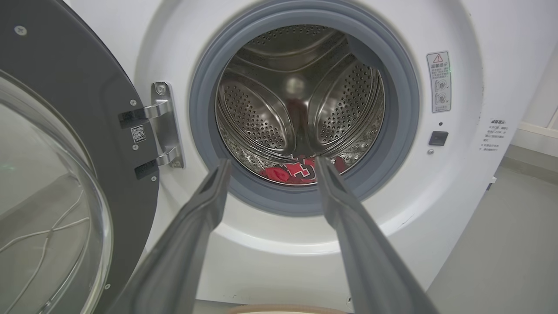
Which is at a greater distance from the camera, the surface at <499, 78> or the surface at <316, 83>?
the surface at <316, 83>
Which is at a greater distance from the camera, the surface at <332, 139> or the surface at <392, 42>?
the surface at <332, 139>
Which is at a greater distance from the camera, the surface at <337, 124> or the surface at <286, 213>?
the surface at <337, 124>
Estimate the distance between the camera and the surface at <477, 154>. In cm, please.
30.6 centimeters
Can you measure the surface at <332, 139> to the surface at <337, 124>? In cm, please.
5.5 centimeters
